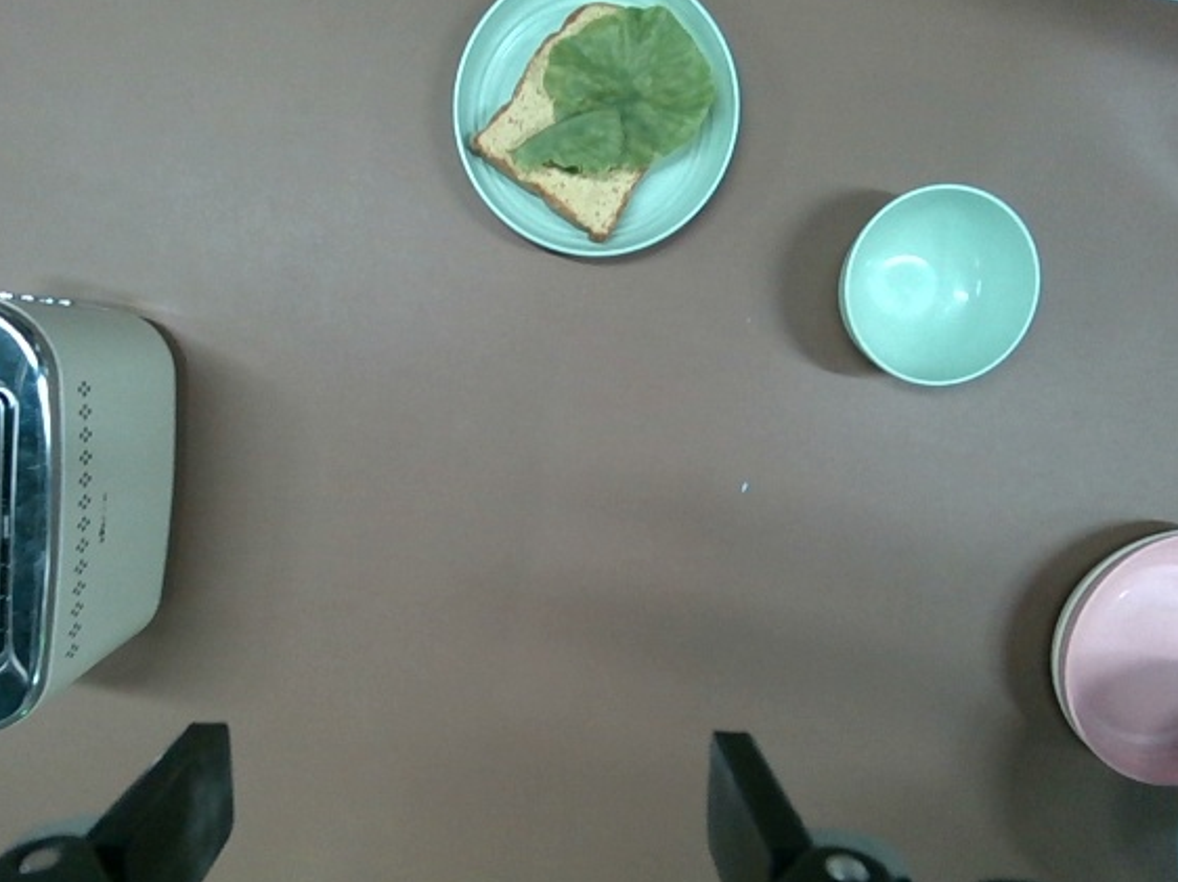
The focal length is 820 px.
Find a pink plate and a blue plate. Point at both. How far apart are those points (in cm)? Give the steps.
Pink plate: at (1118, 667), depth ≈ 61.4 cm
Blue plate: at (537, 7), depth ≈ 56.3 cm
Difference across the image ≈ 64.9 cm
Depth difference = 61.4 - 56.3 = 5.1 cm
Straight-line distance = √(difference across the image² + depth difference²) = √(64.9² + 5.1²) = 65.1 cm
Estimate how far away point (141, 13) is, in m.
0.57
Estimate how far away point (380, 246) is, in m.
0.59
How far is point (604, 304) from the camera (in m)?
0.60
